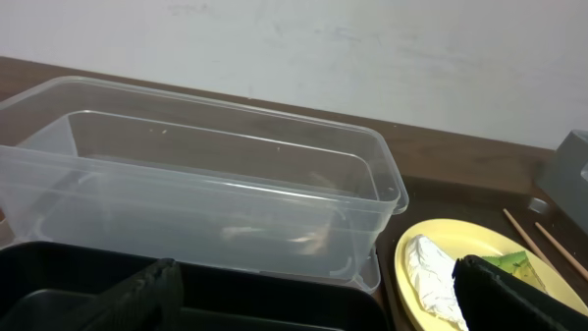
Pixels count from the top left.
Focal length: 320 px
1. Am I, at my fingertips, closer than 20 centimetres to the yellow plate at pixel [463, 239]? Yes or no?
No.
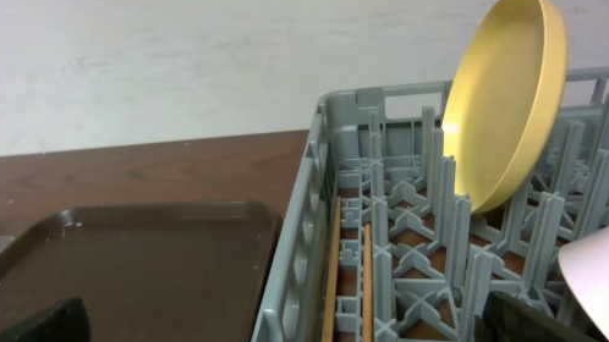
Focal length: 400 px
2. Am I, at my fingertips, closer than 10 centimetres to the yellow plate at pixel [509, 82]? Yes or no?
No.
